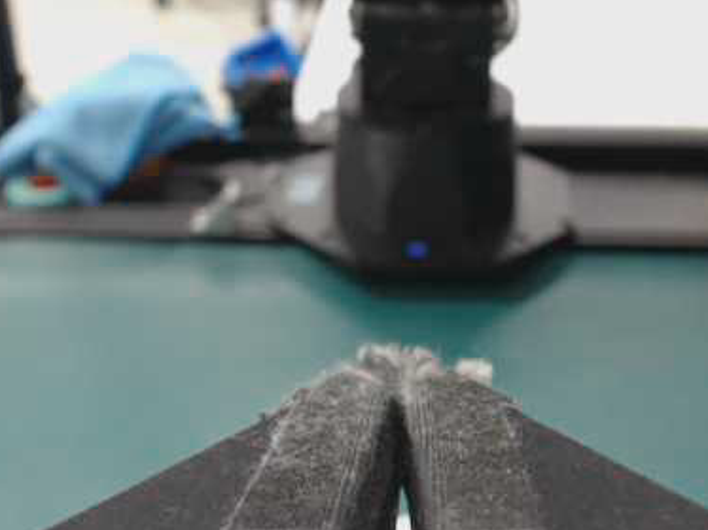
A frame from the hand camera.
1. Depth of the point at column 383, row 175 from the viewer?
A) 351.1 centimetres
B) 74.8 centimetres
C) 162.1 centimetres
B)
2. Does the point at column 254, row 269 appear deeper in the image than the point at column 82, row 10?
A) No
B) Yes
A)
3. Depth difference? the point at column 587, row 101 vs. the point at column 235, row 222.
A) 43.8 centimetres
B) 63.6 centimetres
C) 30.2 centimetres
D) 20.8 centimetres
D)
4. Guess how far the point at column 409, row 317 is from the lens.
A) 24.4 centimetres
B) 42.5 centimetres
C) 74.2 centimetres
C)
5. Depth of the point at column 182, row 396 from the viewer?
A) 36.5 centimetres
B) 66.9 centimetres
B)
